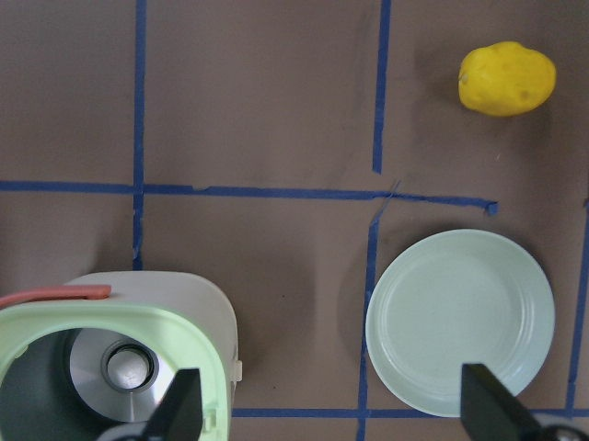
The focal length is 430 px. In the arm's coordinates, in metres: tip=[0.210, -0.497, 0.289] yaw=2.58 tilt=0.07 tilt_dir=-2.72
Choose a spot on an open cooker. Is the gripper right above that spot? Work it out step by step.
Open cooker: at (110, 358)
Where the gripper would land: (298, 267)
Gap right in the image ≈ -0.179 m
Gap up in the image ≈ -0.075 m
Image right, in the arm's axes = (cos(yaw), sin(yaw)) = (cos(2.58), sin(2.58)) = (-0.846, 0.533)
Image up, in the arm's axes = (-sin(yaw), cos(yaw)) = (-0.533, -0.846)
Move = gap right × image right + gap up × image up = -0.179 × (-0.846, 0.533) + (-0.075) × (-0.533, -0.846) = (0.191, -0.032) m
New position = tip + move = (0.210, -0.497) + (0.191, -0.032) = (0.401, -0.529) m
Length of the move = √(0.191² + (-0.032)²) = 0.194 m
Lined up (within 0.02 m)? 0.194 ≥ 0.02, so no
